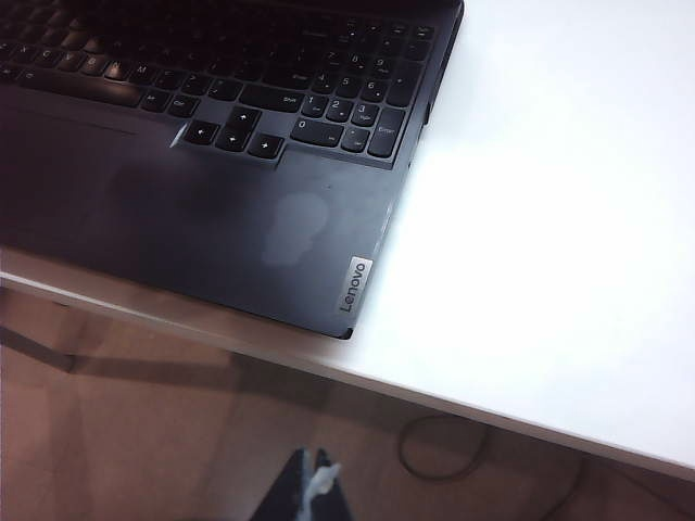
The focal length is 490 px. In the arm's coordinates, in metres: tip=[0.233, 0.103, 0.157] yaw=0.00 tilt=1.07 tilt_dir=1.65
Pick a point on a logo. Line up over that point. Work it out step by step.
Logo: pixel (361, 266)
Where the gripper would land: (376, 499)
Offset right in the picture ≈ -0.005 m
Offset up in the picture ≈ 0.101 m
Picture right, in the arm's axes = (cos(yaw), sin(yaw)) = (cos(0.00), sin(0.00)) = (1.000, 0.000)
Picture up, in the arm's axes = (-sin(yaw), cos(yaw)) = (0.000, 1.000)
Move = offset right × picture right + offset up × picture up = -0.005 × (1.000, 0.000) + 0.101 × (0.000, 1.000) = (-0.005, 0.101) m
Target = tip + move = (0.233, 0.103) + (-0.005, 0.101) = (0.228, 0.204) m
Length of the move = √((-0.005)² + 0.101²) = 0.101 m
Already lined up (within 0.02 m)? 0.101 ≥ 0.02, so no
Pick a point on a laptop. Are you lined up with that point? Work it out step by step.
Laptop: pixel (211, 151)
Where the gripper would land: (376, 499)
Offset right in the picture ≈ -0.092 m
Offset up in the picture ≈ 0.177 m
Picture right, in the arm's axes = (cos(yaw), sin(yaw)) = (cos(0.00), sin(0.00)) = (1.000, 0.000)
Picture up, in the arm's axes = (-sin(yaw), cos(yaw)) = (0.000, 1.000)
Move = offset right × picture right + offset up × picture up = -0.092 × (1.000, 0.000) + 0.177 × (0.000, 1.000) = (-0.092, 0.177) m
Target = tip + move = (0.233, 0.103) + (-0.092, 0.177) = (0.141, 0.280) m
Length of the move = √((-0.092)² + 0.177²) = 0.199 m
Lined up (within 0.02 m)? 0.199 ≥ 0.02, so no
